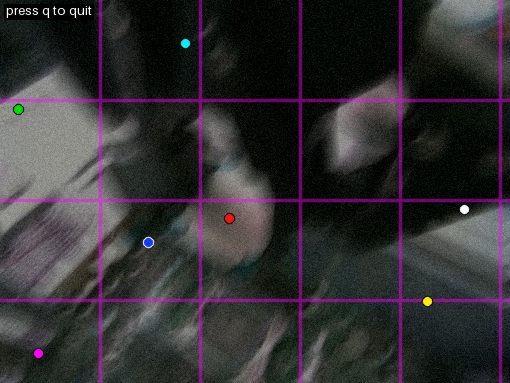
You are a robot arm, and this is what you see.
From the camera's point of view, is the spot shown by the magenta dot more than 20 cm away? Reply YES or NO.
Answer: YES
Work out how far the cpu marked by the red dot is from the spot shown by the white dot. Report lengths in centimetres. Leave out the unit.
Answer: 9.3
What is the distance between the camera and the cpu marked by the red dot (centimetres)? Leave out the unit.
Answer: 14.4
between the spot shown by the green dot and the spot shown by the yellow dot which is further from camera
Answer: spot shown by the green dot
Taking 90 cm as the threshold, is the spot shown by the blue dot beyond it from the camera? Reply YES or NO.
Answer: NO
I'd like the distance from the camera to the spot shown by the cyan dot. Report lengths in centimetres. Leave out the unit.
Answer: 7.0
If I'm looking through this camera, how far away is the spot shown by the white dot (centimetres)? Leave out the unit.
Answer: 7.4
